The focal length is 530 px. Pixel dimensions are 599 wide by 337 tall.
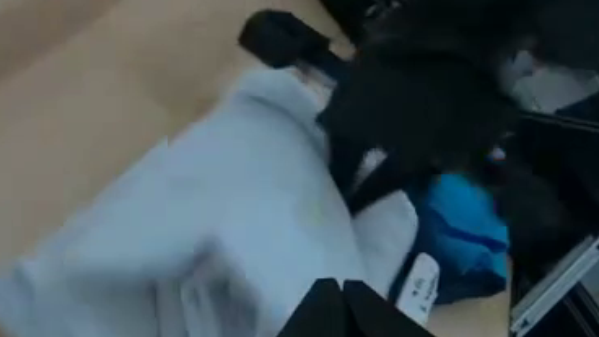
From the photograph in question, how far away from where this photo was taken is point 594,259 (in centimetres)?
56.4

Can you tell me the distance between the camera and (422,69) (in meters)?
0.219

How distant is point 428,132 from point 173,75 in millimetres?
187

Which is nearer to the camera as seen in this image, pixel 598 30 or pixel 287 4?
pixel 598 30

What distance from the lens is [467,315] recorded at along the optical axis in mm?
484

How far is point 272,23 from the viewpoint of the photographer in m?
0.271

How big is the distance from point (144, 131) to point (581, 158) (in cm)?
46.0

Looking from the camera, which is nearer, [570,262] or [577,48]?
[577,48]

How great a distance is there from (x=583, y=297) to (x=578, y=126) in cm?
27.5

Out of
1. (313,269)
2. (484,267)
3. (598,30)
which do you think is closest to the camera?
(598,30)

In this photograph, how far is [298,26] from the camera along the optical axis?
283 millimetres

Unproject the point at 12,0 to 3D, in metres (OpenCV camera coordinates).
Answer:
(-0.149, -0.086, 0.279)

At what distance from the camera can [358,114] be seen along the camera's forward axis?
0.235 metres

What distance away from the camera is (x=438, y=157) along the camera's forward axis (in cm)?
21.6

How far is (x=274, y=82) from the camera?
272mm

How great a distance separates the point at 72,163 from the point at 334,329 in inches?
8.69

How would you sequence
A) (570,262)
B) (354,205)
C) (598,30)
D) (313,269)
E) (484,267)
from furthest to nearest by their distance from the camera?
(570,262) → (484,267) → (354,205) → (313,269) → (598,30)

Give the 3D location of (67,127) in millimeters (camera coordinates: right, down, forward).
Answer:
(-118, -20, 269)

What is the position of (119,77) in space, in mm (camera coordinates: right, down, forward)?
(-104, -52, 308)

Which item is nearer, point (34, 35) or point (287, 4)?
point (34, 35)

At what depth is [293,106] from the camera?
0.272m

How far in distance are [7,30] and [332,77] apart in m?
0.166

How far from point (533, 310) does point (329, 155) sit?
0.393 meters
